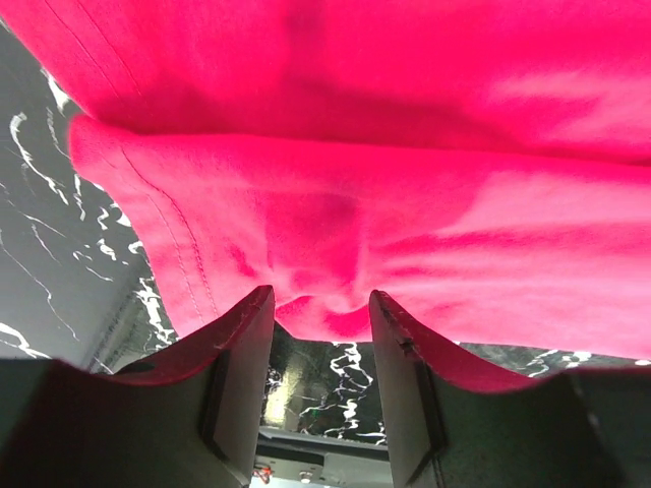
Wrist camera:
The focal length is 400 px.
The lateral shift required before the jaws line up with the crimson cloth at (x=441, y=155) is 36 mm to the right.
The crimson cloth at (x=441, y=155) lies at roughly 116 mm from the camera.
